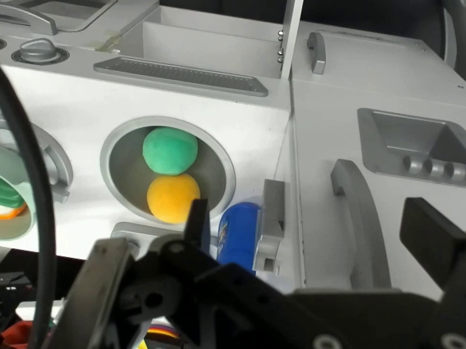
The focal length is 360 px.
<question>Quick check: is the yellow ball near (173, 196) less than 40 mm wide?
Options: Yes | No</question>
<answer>No</answer>
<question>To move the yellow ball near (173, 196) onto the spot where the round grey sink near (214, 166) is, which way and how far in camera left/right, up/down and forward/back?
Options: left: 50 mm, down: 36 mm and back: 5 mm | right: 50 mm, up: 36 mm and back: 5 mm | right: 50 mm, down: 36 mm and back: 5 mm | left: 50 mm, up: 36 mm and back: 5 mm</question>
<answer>right: 50 mm, up: 36 mm and back: 5 mm</answer>
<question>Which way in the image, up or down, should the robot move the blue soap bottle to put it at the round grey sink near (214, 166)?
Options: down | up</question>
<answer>up</answer>
